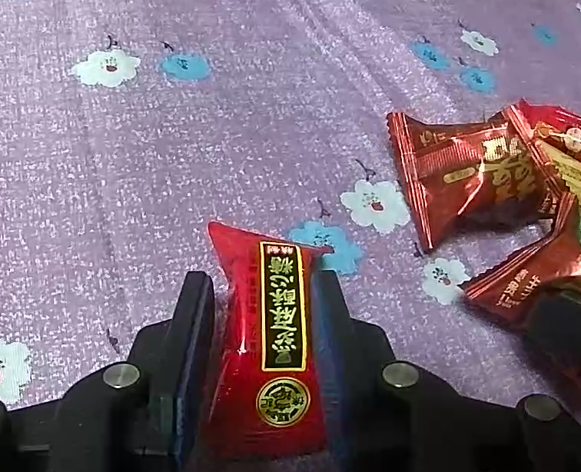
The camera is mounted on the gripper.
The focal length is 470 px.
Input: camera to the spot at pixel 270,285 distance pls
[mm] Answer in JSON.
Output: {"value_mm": 118}
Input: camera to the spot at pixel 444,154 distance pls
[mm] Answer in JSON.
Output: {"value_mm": 162}
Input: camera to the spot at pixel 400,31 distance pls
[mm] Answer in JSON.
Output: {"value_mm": 239}
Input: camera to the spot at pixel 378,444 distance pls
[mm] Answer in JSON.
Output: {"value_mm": 72}
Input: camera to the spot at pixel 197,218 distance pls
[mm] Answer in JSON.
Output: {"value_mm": 148}
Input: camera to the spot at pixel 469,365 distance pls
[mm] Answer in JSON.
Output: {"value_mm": 145}
